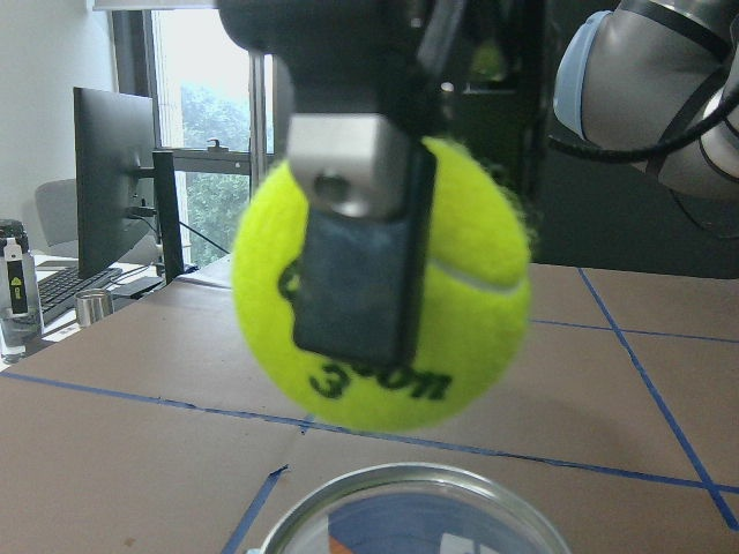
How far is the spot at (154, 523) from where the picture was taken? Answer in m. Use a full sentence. Relative to the camera, the spot at (154, 523) sits at a depth of 0.431 m.
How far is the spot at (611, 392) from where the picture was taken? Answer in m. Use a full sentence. Relative to the camera, the spot at (611, 392) sits at a depth of 0.671 m.
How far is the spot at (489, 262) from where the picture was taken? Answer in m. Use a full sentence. Relative to the camera, the spot at (489, 262) sits at a depth of 0.134 m.
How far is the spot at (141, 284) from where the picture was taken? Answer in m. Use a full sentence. Relative to the camera, the spot at (141, 284) sits at a depth of 1.242 m.
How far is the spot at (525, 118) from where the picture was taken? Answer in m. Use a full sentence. Relative to the camera, the spot at (525, 118) sits at a depth of 0.196 m.
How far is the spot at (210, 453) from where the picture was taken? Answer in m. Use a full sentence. Relative to the camera, the spot at (210, 453) sits at a depth of 0.525 m.
